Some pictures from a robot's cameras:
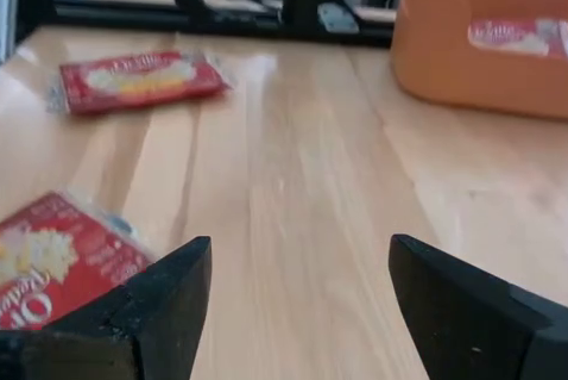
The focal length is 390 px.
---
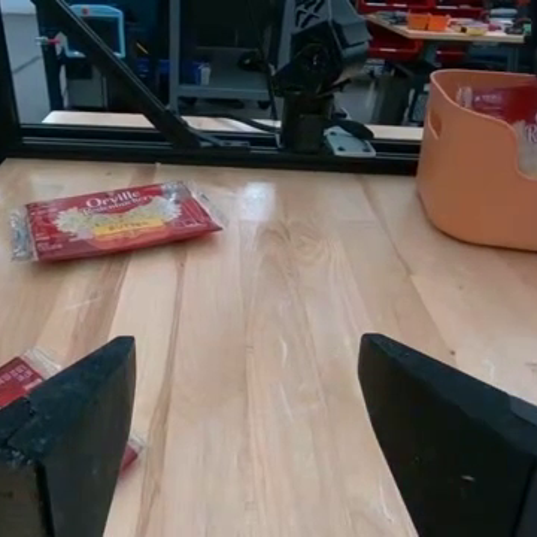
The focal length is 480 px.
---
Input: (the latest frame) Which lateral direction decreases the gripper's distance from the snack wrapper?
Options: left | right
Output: left
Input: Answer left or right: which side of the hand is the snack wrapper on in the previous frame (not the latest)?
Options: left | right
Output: left
